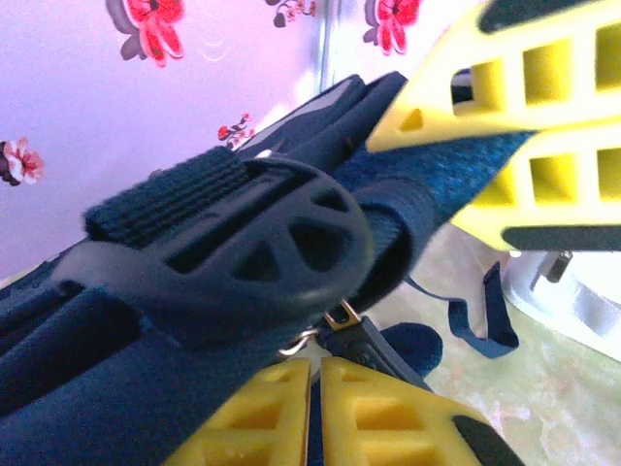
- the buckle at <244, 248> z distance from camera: 0.053m.
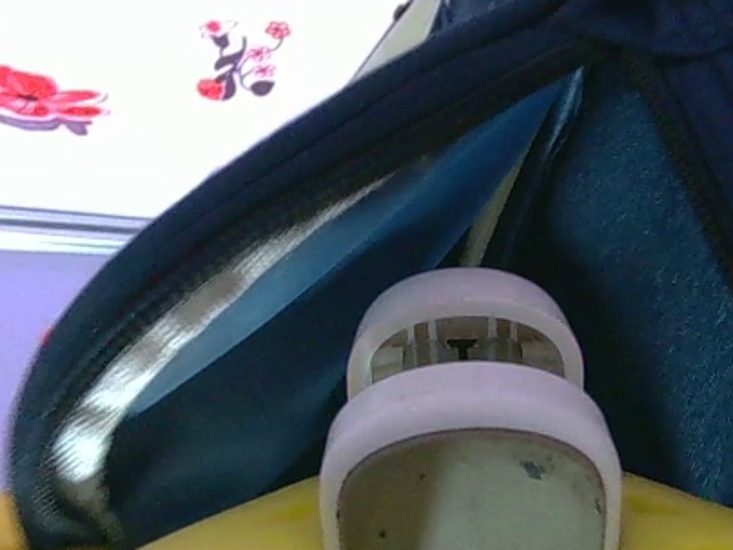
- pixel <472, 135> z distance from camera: 0.099m.
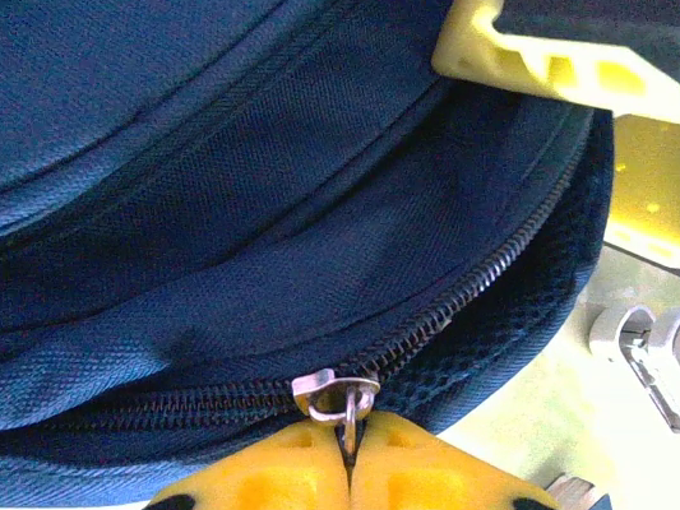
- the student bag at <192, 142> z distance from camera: 0.105m.
